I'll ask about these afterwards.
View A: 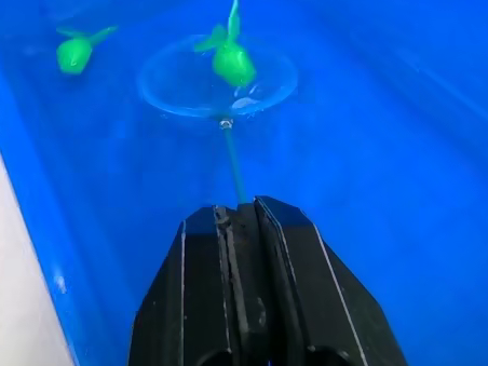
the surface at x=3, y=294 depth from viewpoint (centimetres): 18.9
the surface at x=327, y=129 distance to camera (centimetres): 20.7
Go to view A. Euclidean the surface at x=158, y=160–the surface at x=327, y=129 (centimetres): 8.2
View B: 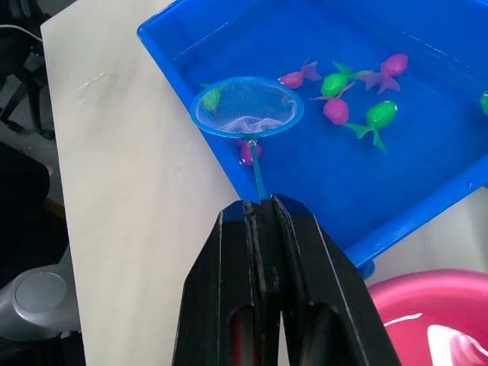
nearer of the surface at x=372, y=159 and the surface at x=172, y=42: surface at x=372, y=159
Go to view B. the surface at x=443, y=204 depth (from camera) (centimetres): 14.9
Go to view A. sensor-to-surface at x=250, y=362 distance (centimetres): 6.1
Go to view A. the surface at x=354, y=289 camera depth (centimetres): 6.5
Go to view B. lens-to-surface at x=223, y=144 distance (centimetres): 20.8
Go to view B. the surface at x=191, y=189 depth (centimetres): 27.8
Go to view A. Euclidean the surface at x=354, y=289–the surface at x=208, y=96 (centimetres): 16.2
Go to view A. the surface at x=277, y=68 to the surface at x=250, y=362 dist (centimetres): 18.3
